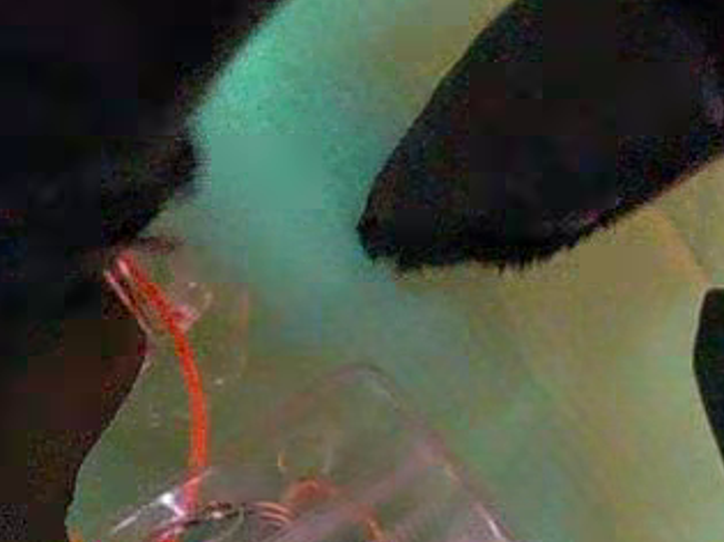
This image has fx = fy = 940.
- Of pixel (513,118) and pixel (541,386), which sits deeper in the scene?
- Pixel (541,386).
- Pixel (649,155) is how far from the camera? Roughly is fine.
- 0.11 m.
- What depth does the camera see pixel (718,86) at? Roughly is fine.
- 0.10 m.
